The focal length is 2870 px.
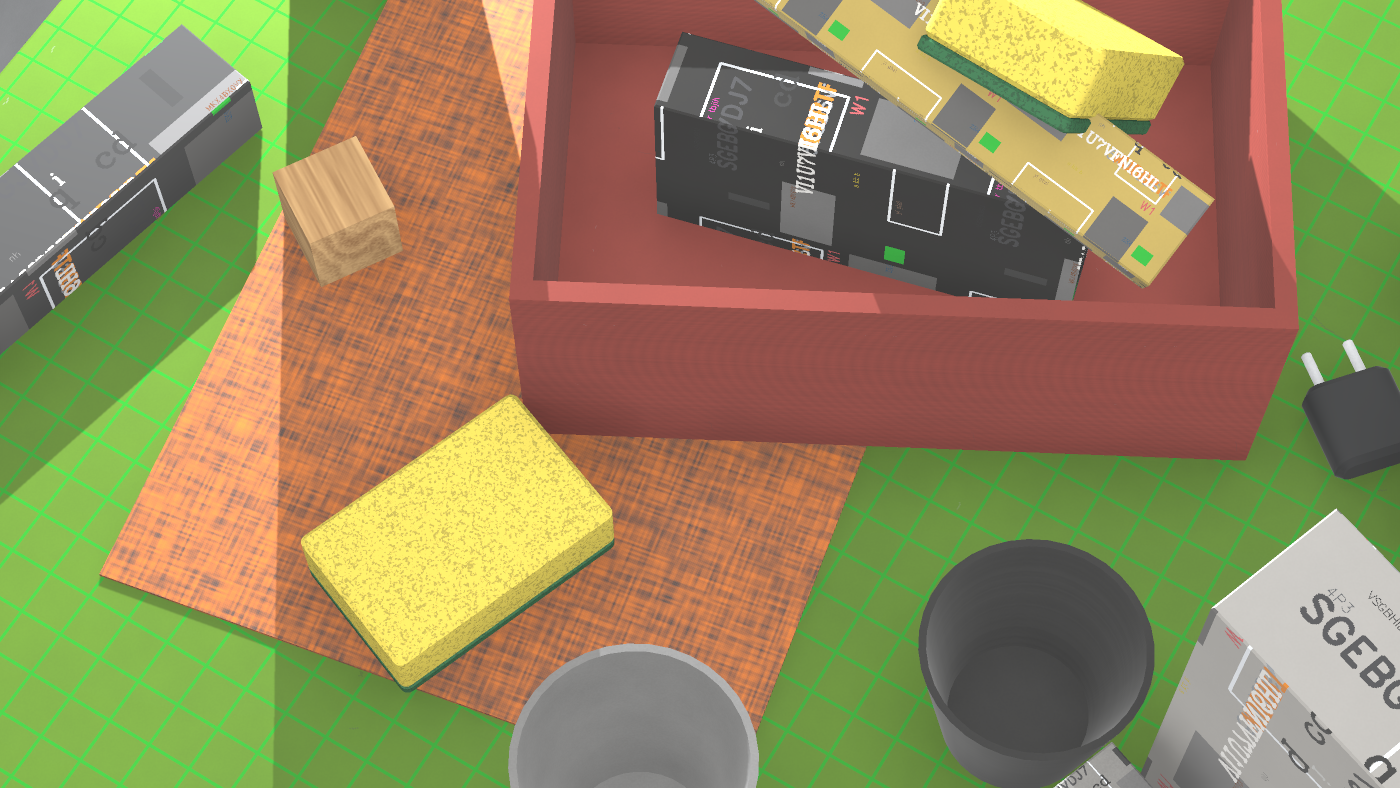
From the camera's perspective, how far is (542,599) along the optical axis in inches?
46.02

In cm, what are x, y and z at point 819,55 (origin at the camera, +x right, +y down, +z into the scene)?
(5.3, -15.1, 127.9)

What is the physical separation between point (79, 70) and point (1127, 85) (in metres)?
0.475

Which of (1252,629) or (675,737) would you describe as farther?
(675,737)

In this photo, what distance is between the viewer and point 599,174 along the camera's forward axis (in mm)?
1253

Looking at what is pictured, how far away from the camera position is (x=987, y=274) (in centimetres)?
120.0

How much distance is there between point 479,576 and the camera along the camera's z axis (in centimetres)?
113.7

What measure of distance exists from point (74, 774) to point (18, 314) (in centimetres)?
20.1

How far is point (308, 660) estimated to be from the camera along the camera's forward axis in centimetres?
116.0

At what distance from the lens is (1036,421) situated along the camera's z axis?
1170 mm

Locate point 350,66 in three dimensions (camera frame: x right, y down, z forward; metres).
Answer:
(-0.156, -0.146, 1.283)

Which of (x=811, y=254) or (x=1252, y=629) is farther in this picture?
(x=811, y=254)

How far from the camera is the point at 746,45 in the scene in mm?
1278

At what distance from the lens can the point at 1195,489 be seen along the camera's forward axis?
3.910ft

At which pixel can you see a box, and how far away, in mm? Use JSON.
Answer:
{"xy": [843, 179], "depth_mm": 1168}

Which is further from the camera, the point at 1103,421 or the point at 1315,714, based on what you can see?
the point at 1103,421

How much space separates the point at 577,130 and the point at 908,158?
178 mm

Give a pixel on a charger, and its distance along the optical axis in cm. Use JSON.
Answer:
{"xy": [1355, 416], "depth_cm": 118.4}

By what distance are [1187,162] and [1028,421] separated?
0.161 metres
